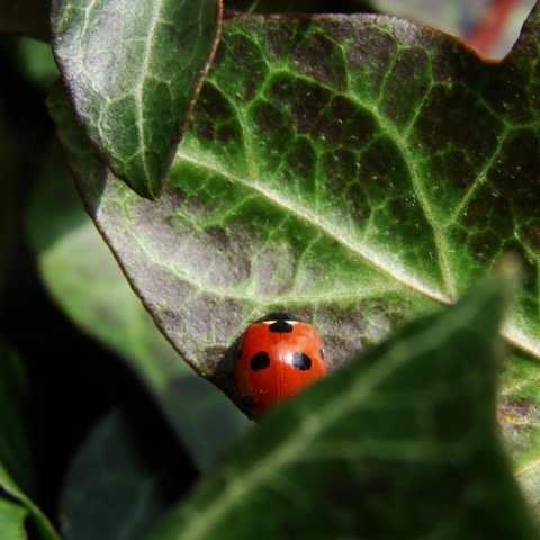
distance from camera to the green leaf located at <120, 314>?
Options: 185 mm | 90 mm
90 mm
